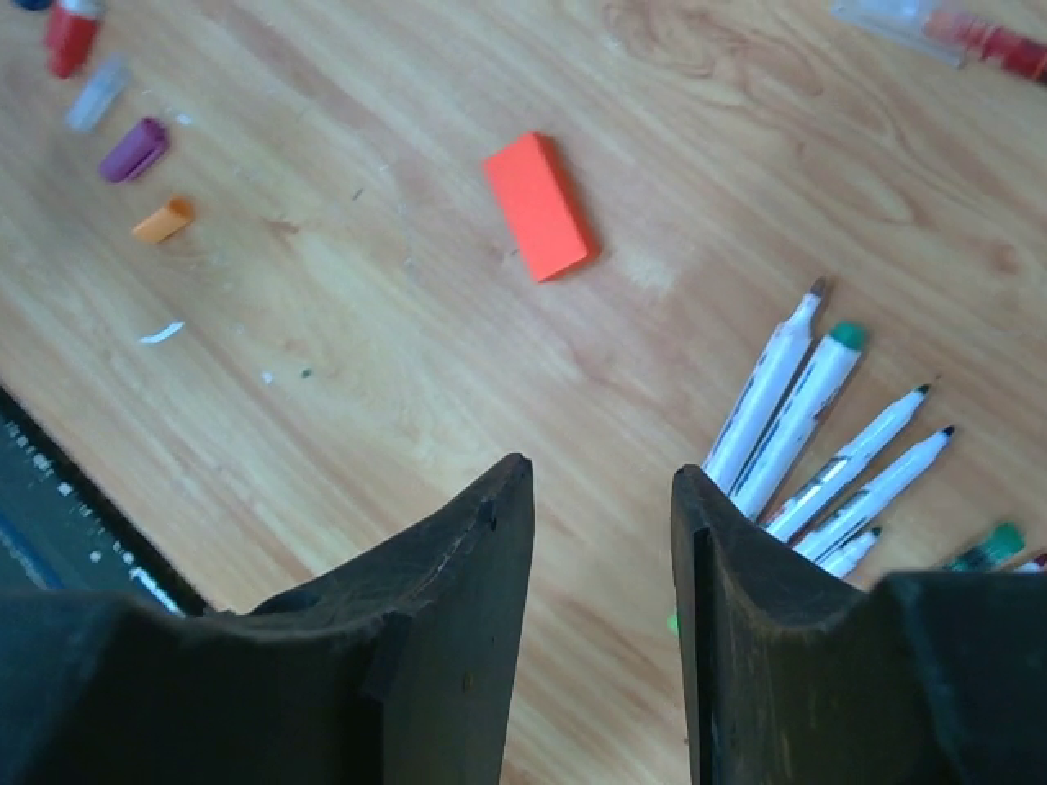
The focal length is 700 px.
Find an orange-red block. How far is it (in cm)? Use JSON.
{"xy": [525, 175], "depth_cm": 25.7}
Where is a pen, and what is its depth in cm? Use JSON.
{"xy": [872, 440], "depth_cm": 23.6}
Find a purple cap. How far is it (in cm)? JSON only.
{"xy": [141, 148], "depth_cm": 32.6}
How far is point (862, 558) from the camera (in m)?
0.251
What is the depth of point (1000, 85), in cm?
21.2
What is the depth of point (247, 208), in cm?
32.2
